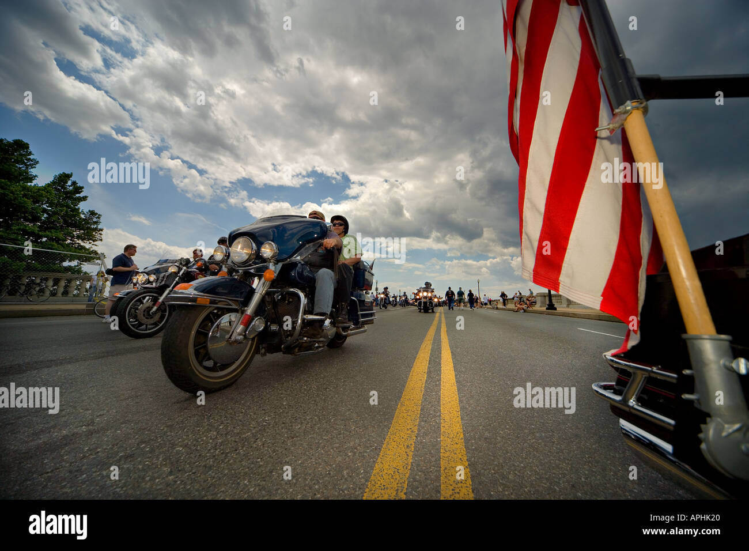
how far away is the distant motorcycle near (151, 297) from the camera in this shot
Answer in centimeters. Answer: I'd say 339.0 centimeters.
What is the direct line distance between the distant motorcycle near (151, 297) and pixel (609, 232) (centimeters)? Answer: 389.5 centimeters or so.
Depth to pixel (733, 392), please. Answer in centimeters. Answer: Around 74.3 centimeters.
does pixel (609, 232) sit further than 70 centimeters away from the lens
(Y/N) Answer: Y
